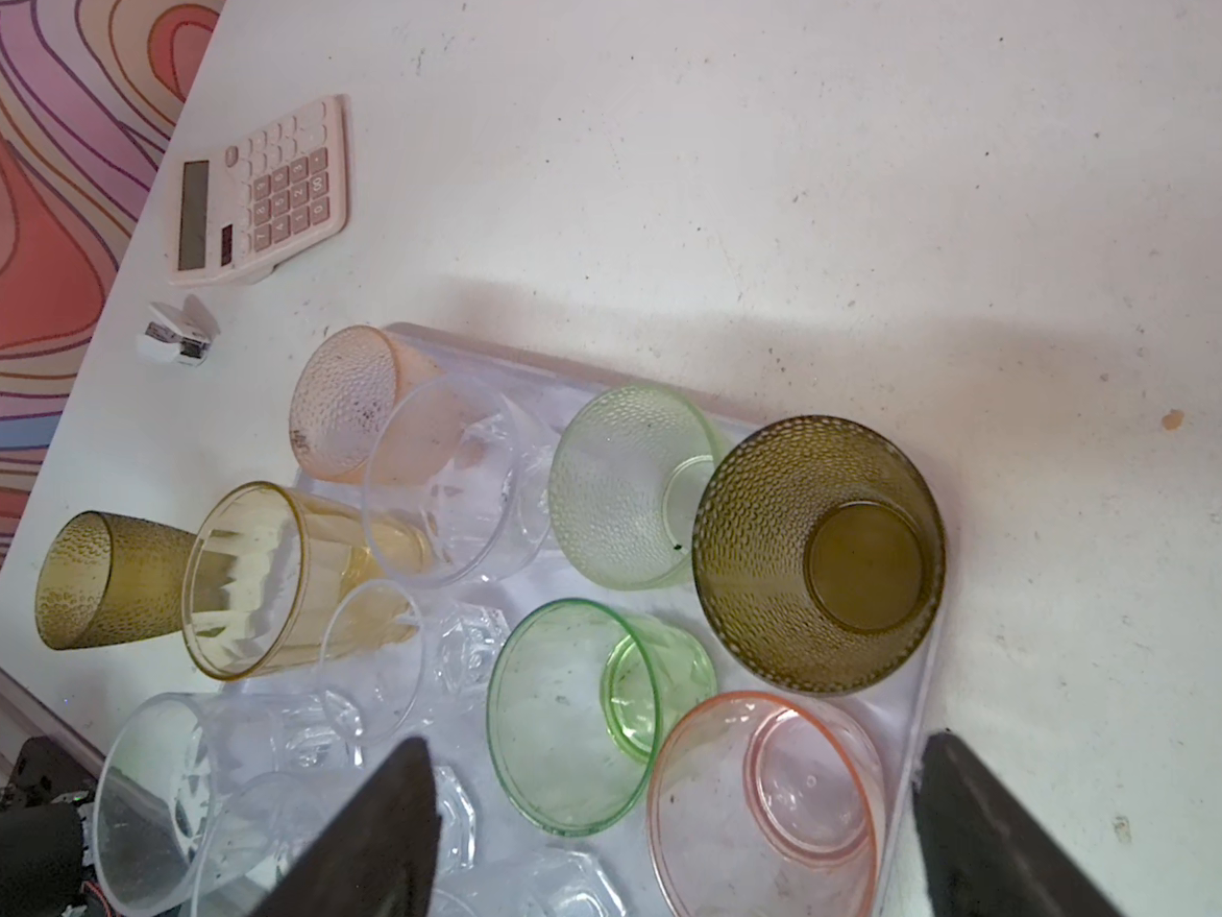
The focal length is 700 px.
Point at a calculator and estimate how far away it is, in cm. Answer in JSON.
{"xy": [258, 196], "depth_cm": 52.8}
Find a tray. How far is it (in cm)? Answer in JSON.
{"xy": [542, 383], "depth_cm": 39.1}
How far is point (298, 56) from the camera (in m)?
0.598
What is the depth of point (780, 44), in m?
0.386
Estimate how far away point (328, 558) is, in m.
0.332
